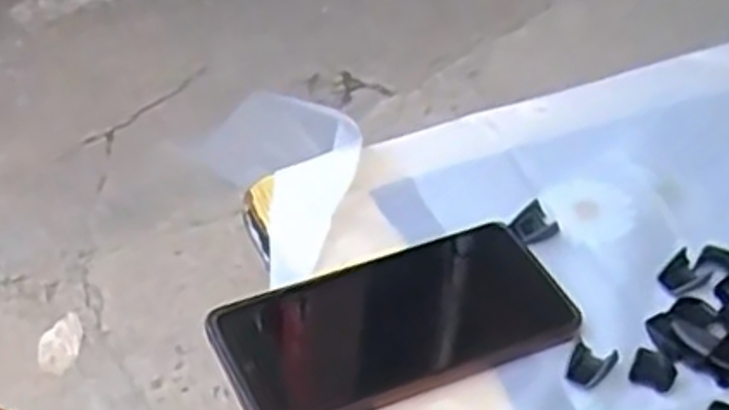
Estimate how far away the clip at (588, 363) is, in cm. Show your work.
Edges: (570, 355), (613, 368)
Real size ≈ 2.1 cm
Size in pixels = √((613 - 570)² + (368 - 355)²) = 45 px
Focal length ≈ 990 px
Depth = focal length × real size / size in pixels = 990 × 2.1 / 45 = 46.2 cm
